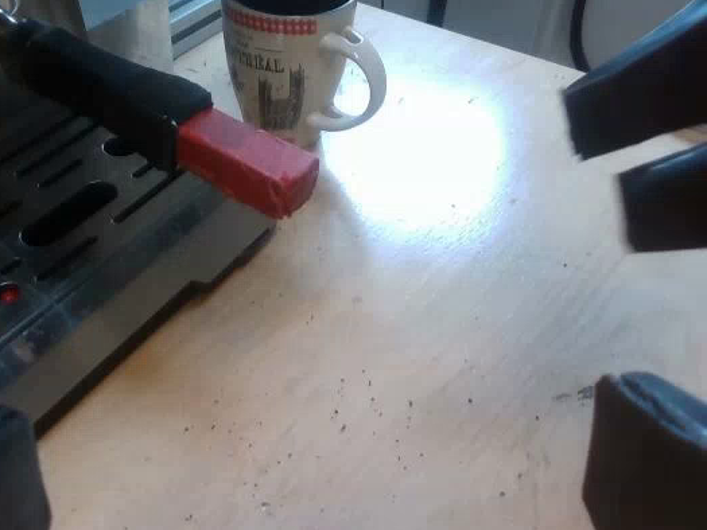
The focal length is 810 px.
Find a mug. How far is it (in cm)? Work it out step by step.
Position in the image: (283, 71)
Opposite edges: (229, 70), (353, 29)
Size in the image = sqrt((353 - 229)**2 + (70 - 29)**2) = 131 px
True size ~ 8.1 cm
Distance = focal length * true size / size in the image = 810 * 8.1 / 131 = 50.1 cm
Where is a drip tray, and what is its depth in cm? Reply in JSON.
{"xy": [11, 272], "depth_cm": 36.4}
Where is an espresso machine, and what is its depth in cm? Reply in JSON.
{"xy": [23, 232], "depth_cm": 38.3}
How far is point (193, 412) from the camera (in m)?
0.372
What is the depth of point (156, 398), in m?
0.377
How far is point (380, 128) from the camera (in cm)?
55.5
